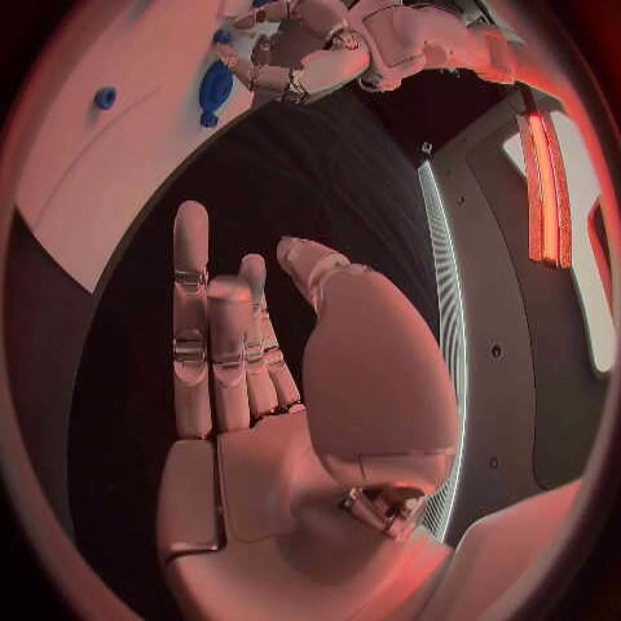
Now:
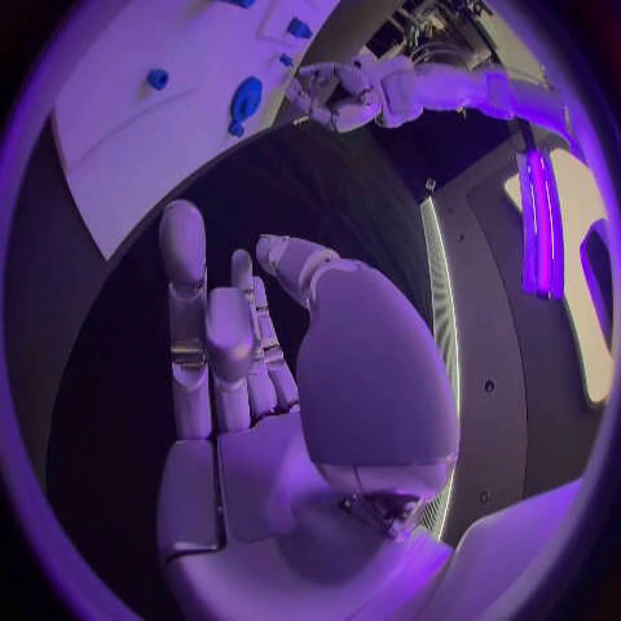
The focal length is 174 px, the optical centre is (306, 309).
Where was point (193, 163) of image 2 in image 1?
[167, 166]
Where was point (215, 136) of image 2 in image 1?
[187, 131]
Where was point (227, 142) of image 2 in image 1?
[201, 135]
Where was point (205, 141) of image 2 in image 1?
[176, 141]
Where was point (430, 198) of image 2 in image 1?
[427, 162]
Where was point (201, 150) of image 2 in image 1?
[173, 151]
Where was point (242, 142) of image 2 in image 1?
[220, 131]
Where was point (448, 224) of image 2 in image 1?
[447, 187]
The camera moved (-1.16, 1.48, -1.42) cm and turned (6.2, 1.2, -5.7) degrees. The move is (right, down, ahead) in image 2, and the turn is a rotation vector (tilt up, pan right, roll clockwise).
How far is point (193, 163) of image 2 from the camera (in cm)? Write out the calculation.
Match in image 1: (167, 166)
Lens distortion: too large to triangulate
Depth by eye ≈ 18.1 cm
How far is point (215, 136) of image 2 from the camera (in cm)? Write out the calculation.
Match in image 1: (187, 131)
Lens distortion: too large to triangulate
Depth by eye ≈ 18.5 cm
